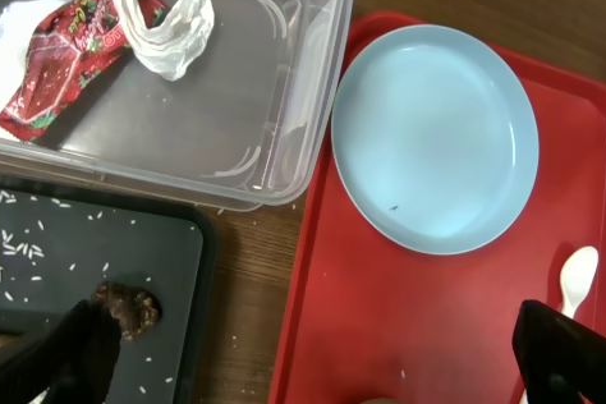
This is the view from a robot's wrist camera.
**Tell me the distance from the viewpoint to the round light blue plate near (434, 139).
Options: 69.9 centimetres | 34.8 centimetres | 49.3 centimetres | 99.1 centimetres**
34.8 centimetres

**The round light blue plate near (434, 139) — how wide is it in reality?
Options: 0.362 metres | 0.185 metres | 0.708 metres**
0.185 metres

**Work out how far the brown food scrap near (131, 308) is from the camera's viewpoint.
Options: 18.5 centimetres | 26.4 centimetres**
26.4 centimetres

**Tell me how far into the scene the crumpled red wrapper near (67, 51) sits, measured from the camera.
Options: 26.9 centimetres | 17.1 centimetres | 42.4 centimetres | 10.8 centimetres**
26.9 centimetres

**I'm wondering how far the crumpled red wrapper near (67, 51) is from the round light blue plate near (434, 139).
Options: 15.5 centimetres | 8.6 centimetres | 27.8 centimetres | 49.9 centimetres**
27.8 centimetres

